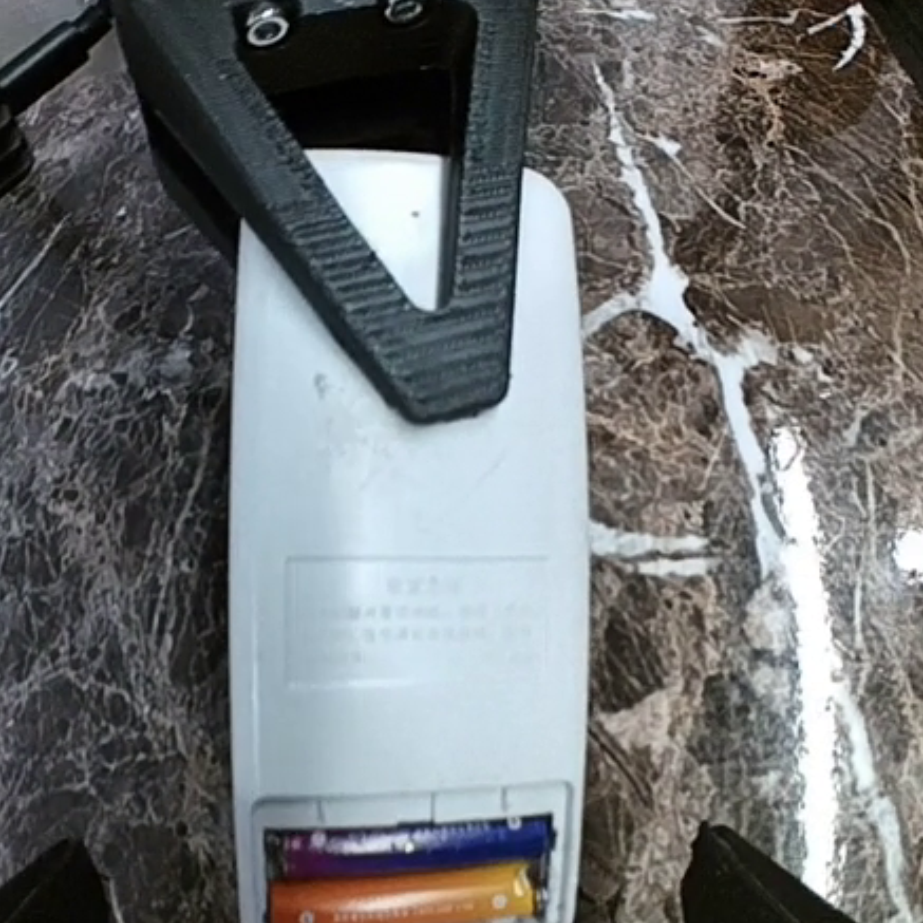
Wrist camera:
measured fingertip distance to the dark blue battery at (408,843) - 0.8 centimetres
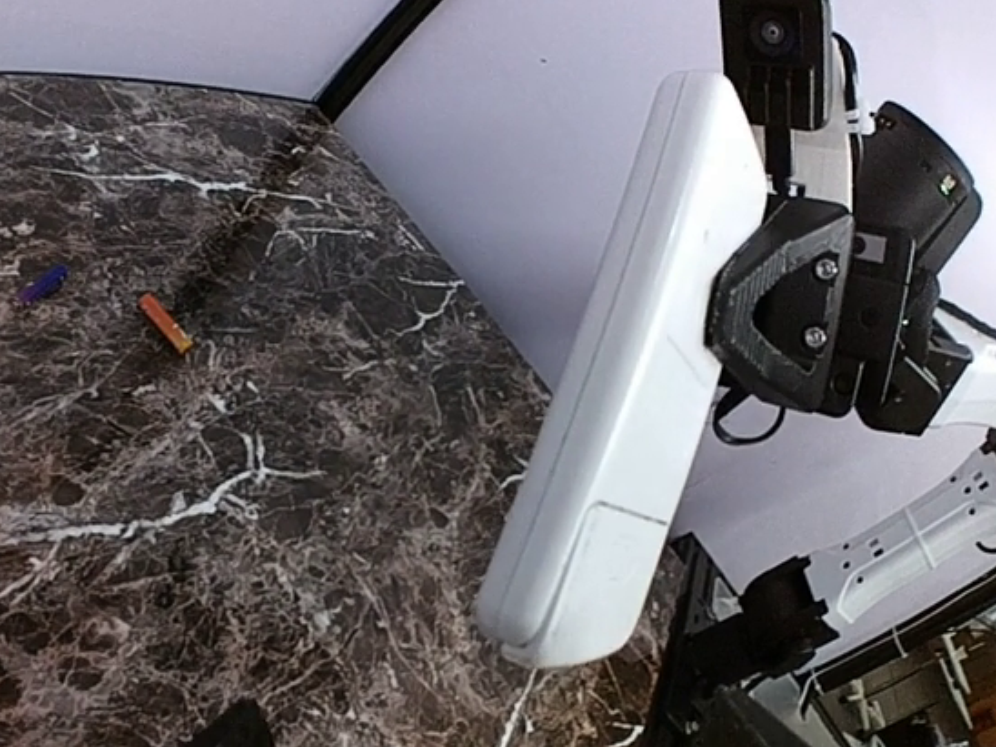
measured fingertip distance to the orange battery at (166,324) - 32.0 centimetres
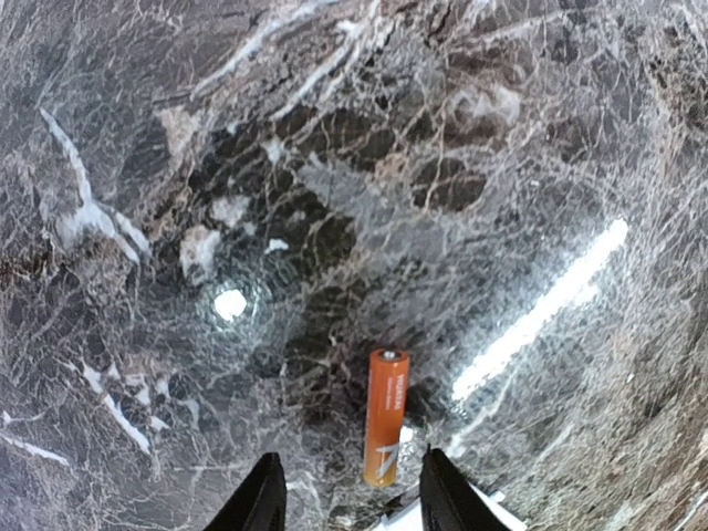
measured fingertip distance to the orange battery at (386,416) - 1.7 centimetres
